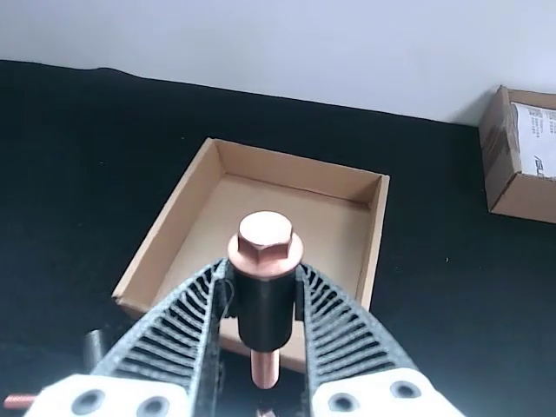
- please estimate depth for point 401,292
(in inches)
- 11.9 inches
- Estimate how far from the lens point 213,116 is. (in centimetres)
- 41.5 centimetres
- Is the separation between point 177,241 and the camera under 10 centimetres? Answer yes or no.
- no
